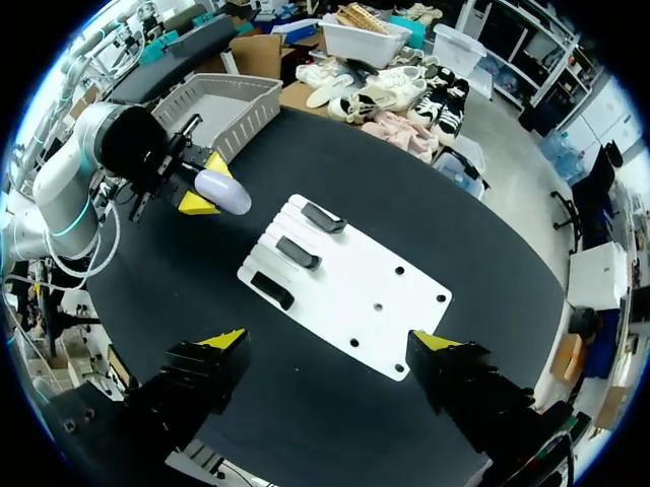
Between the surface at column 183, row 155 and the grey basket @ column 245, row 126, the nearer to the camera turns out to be the surface at column 183, row 155.
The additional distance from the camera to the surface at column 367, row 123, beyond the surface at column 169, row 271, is 29.5 cm.
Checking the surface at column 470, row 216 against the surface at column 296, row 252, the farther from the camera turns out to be the surface at column 470, row 216.
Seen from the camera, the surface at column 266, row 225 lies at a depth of 32.9 cm.
